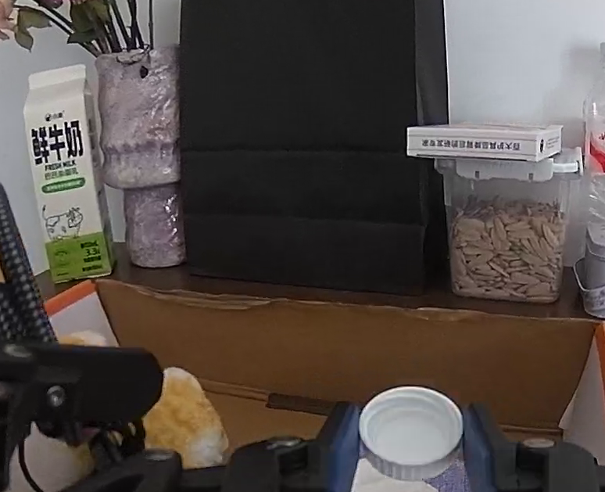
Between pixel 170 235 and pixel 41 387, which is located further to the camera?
pixel 170 235

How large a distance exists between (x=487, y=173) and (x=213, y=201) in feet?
0.912

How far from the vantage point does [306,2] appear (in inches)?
19.39

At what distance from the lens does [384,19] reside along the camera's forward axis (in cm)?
45.6

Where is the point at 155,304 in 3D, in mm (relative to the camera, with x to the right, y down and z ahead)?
(-97, 37, 371)

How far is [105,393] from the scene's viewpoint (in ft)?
0.446

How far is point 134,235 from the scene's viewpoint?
65.0 cm

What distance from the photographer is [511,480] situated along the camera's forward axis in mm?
88

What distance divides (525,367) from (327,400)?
120 mm

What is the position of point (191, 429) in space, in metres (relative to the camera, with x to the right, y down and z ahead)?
(-0.050, 0.078, 0.241)

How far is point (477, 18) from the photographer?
52.7 cm

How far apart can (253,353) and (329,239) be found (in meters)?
0.203

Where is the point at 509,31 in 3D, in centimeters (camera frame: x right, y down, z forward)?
(19.5, -21.4, 51.8)

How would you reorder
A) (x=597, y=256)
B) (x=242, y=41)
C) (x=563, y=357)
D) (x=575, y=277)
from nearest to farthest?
1. (x=563, y=357)
2. (x=597, y=256)
3. (x=575, y=277)
4. (x=242, y=41)

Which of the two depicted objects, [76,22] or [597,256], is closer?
[597,256]

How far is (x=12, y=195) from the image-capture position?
89.9 centimetres

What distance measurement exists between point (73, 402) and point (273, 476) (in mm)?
64

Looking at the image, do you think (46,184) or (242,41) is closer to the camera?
(242,41)

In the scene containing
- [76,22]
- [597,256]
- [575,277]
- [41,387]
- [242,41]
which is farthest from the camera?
[76,22]

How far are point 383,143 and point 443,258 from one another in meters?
0.130

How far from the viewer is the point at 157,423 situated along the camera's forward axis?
23.6cm

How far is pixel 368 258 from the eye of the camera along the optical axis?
20.41 inches

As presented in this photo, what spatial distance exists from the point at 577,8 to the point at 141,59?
0.437 m
